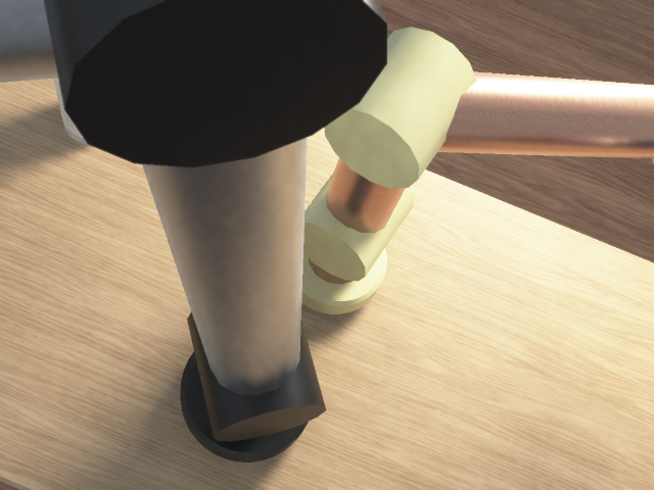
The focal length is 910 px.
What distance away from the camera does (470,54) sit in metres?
2.224

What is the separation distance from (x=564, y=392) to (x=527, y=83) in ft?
1.351

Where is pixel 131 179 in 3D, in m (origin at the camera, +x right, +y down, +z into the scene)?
(-0.221, -0.074, 1.031)

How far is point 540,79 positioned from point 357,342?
373 millimetres

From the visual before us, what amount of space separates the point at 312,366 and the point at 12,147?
45.3 cm

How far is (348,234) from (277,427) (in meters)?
0.191

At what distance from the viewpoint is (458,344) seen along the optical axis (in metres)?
1.011

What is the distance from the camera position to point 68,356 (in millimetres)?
941

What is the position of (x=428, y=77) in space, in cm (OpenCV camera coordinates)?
(7.6, -12.5, 68.1)

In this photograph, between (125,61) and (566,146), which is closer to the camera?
(125,61)

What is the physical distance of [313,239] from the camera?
34.63 inches

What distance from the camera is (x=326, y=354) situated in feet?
3.226

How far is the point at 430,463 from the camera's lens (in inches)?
37.52

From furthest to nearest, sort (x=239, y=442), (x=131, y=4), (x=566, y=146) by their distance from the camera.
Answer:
(x=239, y=442) > (x=566, y=146) > (x=131, y=4)

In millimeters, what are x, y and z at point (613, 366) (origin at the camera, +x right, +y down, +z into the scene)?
(323, 137, 1028)

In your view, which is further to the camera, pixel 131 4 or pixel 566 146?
pixel 566 146

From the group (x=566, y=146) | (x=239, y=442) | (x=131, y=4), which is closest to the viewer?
(x=131, y=4)

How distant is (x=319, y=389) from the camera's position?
816mm

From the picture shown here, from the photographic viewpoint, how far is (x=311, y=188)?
3.479 feet

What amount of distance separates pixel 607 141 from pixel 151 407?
514 millimetres

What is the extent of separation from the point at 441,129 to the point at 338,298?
0.327m

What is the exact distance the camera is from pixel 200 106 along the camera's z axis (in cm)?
29.7
